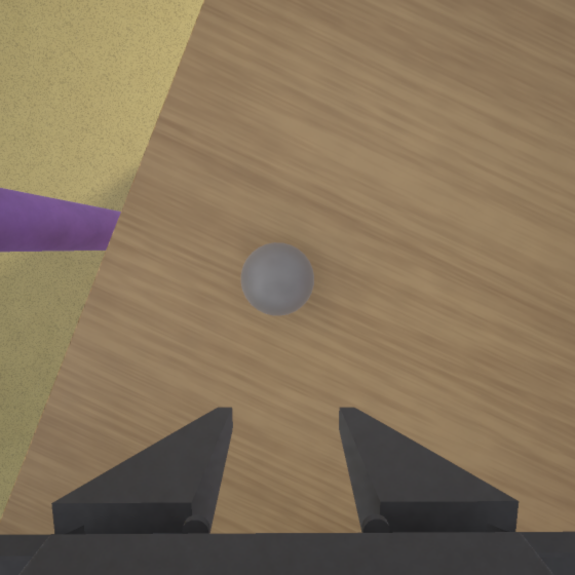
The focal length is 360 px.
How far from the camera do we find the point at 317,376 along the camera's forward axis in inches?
14.56

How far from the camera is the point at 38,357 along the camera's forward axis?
1039 millimetres

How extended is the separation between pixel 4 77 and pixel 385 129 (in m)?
1.12

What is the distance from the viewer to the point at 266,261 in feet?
0.98

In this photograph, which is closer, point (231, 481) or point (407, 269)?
point (407, 269)

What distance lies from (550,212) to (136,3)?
108.8 centimetres

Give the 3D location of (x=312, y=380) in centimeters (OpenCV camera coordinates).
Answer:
(2.6, 9.6, 37.1)

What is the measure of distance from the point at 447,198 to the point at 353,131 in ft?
0.36

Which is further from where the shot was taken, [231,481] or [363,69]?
[231,481]

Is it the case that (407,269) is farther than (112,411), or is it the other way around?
(112,411)

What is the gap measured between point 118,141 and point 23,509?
0.87 meters

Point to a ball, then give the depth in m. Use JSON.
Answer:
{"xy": [277, 278], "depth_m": 0.293}

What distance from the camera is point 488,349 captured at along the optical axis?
0.36m

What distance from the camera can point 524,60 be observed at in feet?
1.08

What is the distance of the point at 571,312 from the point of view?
1.161 ft

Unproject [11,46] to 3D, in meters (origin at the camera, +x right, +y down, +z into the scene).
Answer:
(-0.728, -0.636, 0.944)

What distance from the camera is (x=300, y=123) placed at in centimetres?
34.2

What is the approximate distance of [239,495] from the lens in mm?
388
